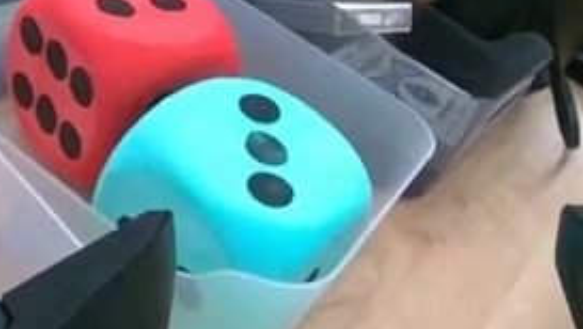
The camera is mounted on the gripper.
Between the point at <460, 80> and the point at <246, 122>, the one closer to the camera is the point at <246, 122>.
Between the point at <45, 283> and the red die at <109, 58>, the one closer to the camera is the point at <45, 283>.
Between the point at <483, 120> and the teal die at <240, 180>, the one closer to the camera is the teal die at <240, 180>.
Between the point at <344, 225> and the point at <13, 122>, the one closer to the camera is the point at <344, 225>.
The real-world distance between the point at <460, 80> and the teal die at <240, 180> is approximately 258 millimeters.
